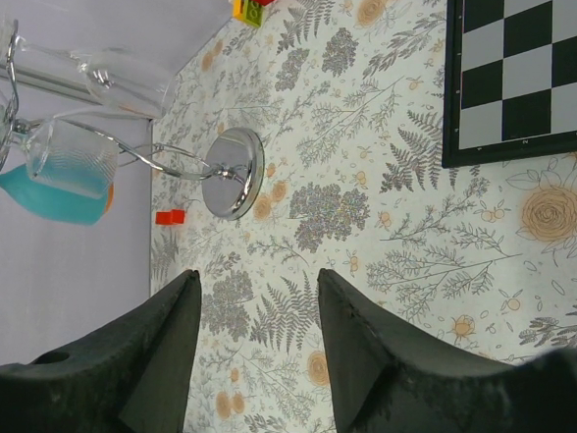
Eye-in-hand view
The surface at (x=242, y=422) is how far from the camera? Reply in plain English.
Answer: 58.8 cm.
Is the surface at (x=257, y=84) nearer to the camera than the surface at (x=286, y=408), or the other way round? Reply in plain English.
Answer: The surface at (x=286, y=408) is closer.
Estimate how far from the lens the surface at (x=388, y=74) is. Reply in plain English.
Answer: Roughly 47.9 cm.
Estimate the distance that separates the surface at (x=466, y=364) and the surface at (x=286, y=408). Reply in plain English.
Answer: Close to 51.1 cm.
